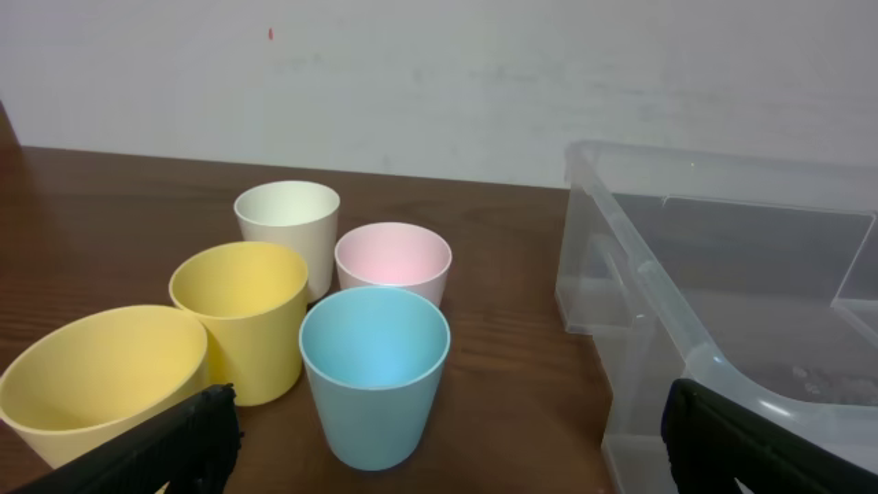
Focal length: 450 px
How far forward is the yellow cup located at <239, 281>, measured from the fingertips along where the gripper points (cm)? Leave out the unit.
=> 19.9
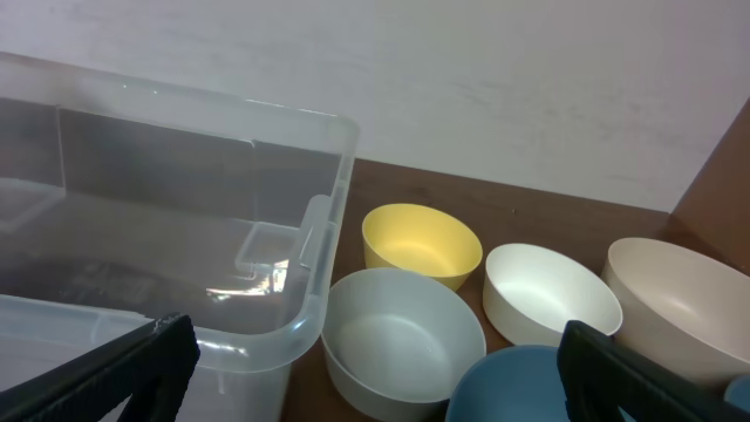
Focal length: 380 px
How far forward is the bowl located at <404, 345>, measured from the fingertips along where the gripper points (cm)? Leave out the unit.
=> 15.9
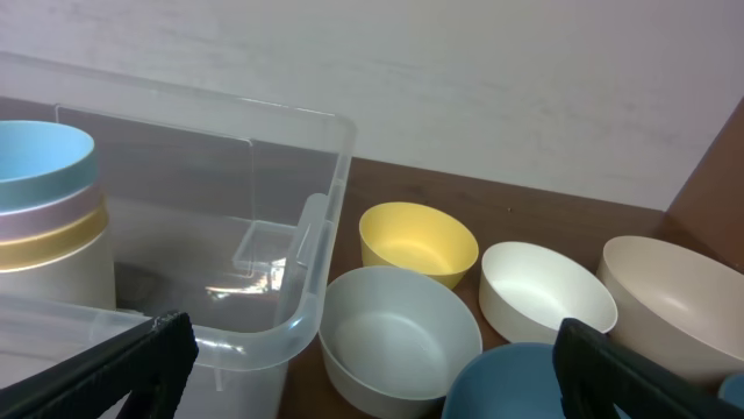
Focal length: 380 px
How far forward is the container located at <226, 164>, measured from the fingertips along where the gripper points (cm)? Leave out the unit.
=> 27.4
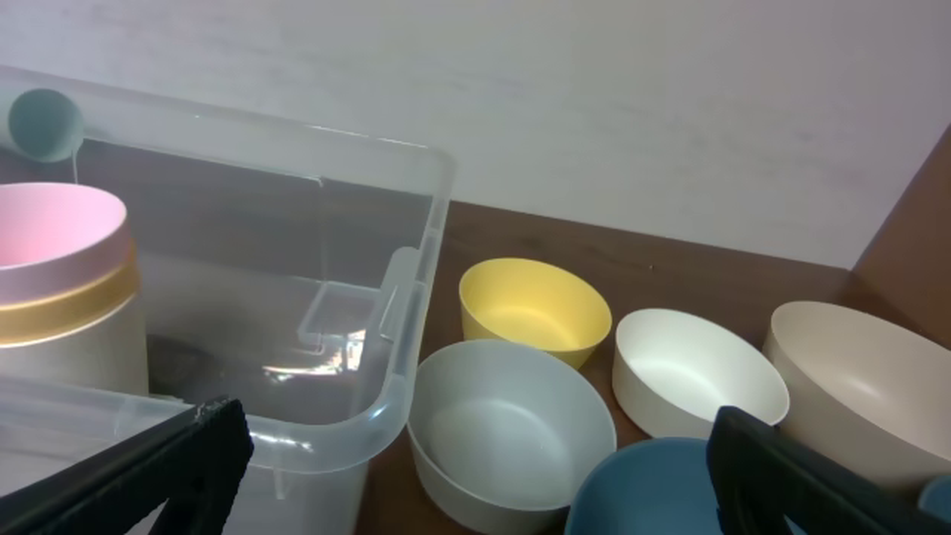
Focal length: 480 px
How far forward is the container located at <691, 370>, measured from the fingertips along where the gripper points (cm)? Leave out the unit.
=> 24.4
